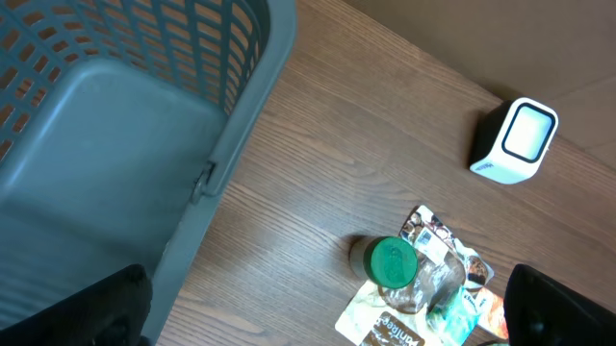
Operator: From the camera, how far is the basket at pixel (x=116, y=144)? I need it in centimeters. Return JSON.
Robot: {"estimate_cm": 42.4}
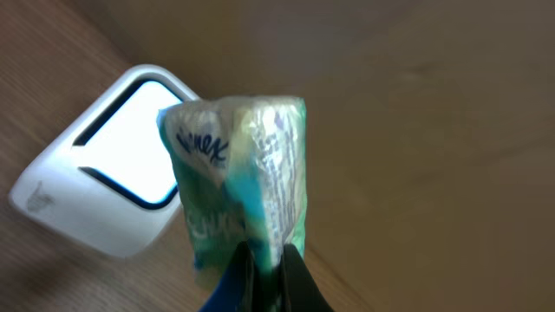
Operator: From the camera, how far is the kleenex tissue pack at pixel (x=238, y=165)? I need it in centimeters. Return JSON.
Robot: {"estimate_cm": 7.9}
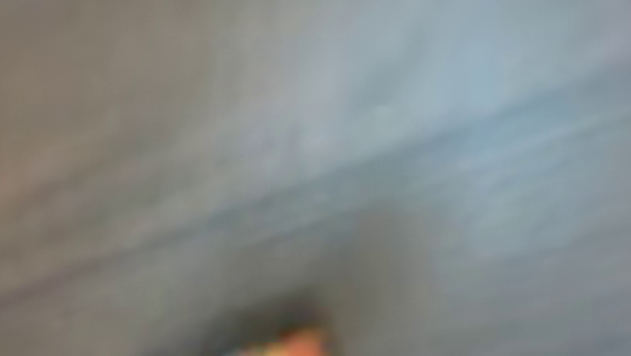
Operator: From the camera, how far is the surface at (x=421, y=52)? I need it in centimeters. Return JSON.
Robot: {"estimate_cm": 28.7}
